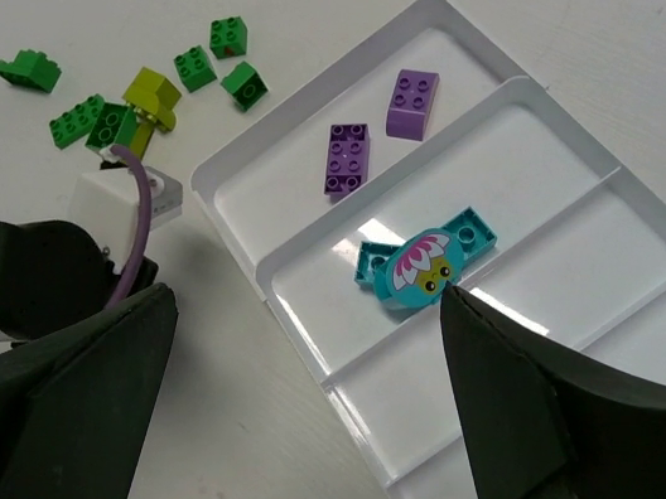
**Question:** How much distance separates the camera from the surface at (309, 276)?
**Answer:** roughly 407mm

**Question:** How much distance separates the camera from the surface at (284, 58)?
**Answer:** roughly 478mm

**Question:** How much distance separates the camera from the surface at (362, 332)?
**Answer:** roughly 385mm

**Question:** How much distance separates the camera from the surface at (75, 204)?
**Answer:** roughly 299mm

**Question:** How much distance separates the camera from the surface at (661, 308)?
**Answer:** roughly 343mm

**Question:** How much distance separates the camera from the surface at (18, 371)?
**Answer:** roughly 82mm

